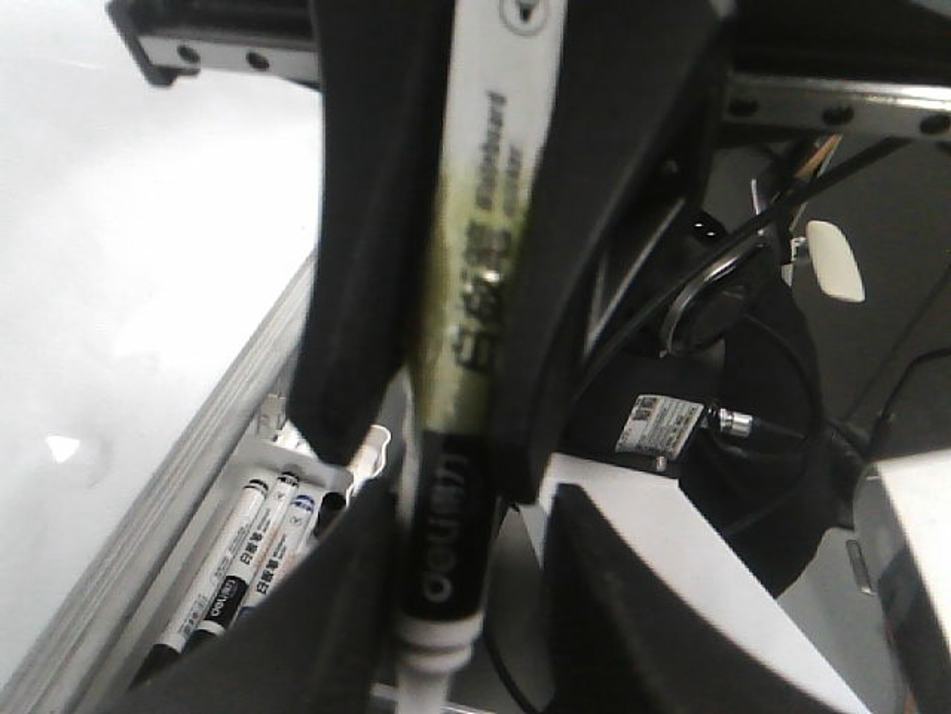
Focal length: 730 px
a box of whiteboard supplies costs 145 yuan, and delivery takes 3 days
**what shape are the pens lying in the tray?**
they're long, thin cylinders.

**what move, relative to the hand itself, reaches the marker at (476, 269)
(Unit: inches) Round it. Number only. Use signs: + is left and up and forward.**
(+0, +2, +0)

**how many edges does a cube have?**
12 edges

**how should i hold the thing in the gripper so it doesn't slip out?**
firmly around the middle of the barrel

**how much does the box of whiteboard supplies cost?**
it costs 145 yuan.

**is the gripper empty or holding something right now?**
it's holding something between its fingers.

